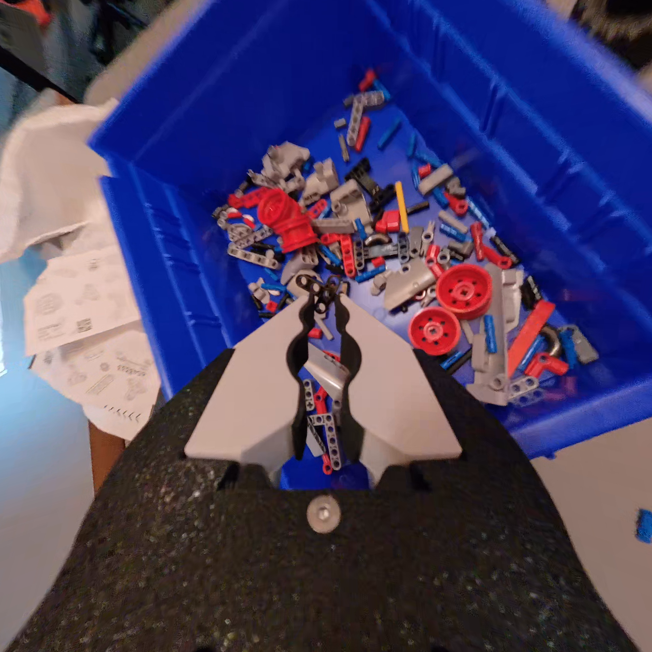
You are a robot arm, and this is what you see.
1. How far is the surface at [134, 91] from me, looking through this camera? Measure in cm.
Approximately 17.4 centimetres.
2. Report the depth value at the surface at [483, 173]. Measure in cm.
Approximately 16.0 centimetres.
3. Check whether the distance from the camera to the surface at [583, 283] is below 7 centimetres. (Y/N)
N.
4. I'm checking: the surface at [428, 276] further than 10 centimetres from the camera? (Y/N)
Y.
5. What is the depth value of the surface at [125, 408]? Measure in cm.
Approximately 24.5 centimetres.
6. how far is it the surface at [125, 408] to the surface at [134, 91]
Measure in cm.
Approximately 24.0 centimetres.
